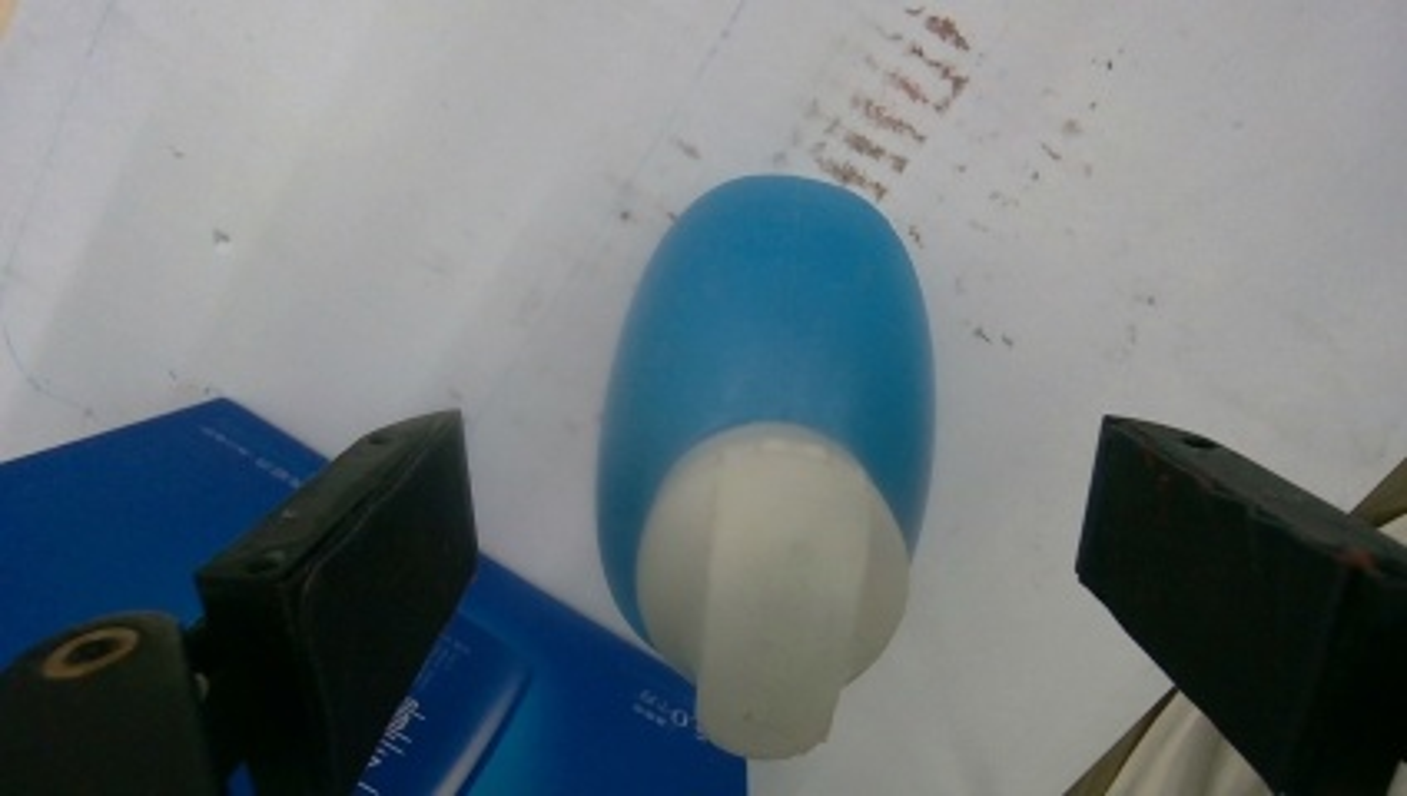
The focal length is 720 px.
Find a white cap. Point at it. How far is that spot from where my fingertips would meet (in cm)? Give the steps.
Where the fingertips would meet: at (764, 447), depth ≈ 11.4 cm
White cap: at (774, 555), depth ≈ 7.8 cm
Ahead = object depth - fingertip depth = 7.8 - 11.4 = -3.6 cm
Right of the fingertips ≈ -0.2 cm
Down from the fingertips ≈ 1.0 cm
Distance = √(ahead² + right² + down²) = √((-3.6)² + (-0.2)² + 1.0²) = 3.7 cm
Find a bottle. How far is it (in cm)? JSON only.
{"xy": [768, 393], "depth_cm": 9.2}
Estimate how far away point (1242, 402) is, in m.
0.275
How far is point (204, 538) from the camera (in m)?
0.212
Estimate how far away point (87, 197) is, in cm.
26.4
